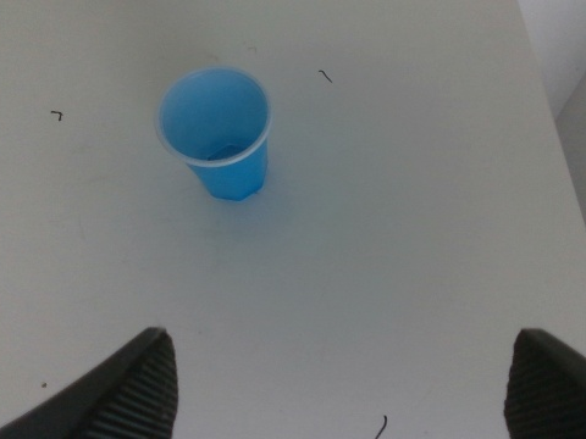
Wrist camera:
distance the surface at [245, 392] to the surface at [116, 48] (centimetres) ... 30.2
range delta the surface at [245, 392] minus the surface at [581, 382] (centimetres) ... 27.1
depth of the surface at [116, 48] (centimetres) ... 47.0
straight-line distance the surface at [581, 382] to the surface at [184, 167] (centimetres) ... 36.5
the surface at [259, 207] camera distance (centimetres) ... 40.8
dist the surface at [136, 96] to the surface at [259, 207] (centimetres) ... 14.2
